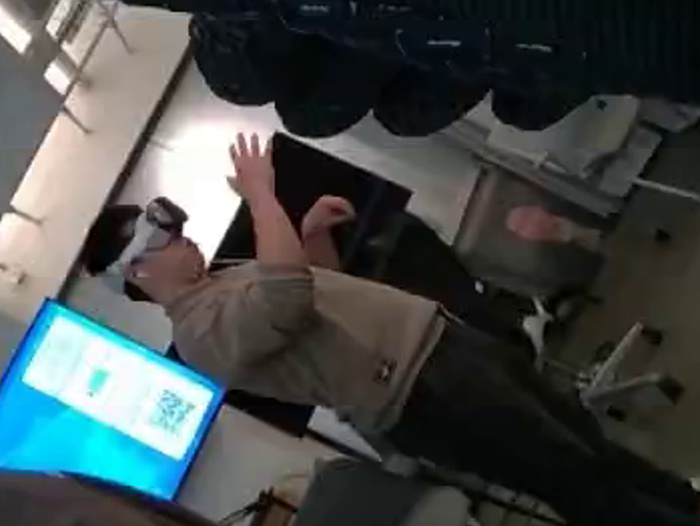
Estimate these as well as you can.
Q1. Which is at less depth: point (295, 338) or point (15, 510)?
A1. point (15, 510)

Q2. Which of the two, point (650, 500) or point (434, 97), is further from the camera?
A2. point (650, 500)

Q3. does the person @ (343, 336) sit further than 0.7 m away from the lens
A3. yes

Q4. Taking depth into account, what's the distance between point (428, 386) and the person @ (343, 336) in m?
A4. roughly 0.17 m

Q5. Tell me the distance between the camera and point (428, 386). Report lengths in m.
A5. roughly 1.43 m

Q6. Report the point-to-point distance between point (259, 370) and point (434, 97). Report lengths in m.
A6. roughly 1.35 m

